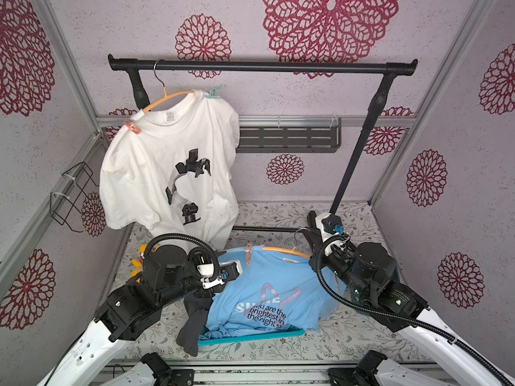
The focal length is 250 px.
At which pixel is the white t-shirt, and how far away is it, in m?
(137, 170), 0.656 m
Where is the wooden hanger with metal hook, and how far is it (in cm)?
(166, 96), 61.2 cm
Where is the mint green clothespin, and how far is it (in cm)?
(212, 95), 68.4 cm
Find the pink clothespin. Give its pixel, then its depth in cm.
(136, 129), 58.1 cm
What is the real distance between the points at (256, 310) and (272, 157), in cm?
65.0
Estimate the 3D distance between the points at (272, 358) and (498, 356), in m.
0.598
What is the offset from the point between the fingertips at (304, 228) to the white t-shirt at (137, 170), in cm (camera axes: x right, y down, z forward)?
-43.1, -15.0, 0.5
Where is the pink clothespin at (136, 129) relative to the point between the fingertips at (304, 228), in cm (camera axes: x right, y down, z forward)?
-40.3, -22.9, -7.0
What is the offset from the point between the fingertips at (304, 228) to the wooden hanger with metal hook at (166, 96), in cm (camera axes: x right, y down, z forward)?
-34.3, -31.8, -3.9
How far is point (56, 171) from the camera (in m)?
0.773
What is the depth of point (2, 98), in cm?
59.4
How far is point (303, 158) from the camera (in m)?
1.110
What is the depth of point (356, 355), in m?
0.806
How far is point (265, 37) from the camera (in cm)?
76.2
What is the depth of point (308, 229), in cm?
63.1
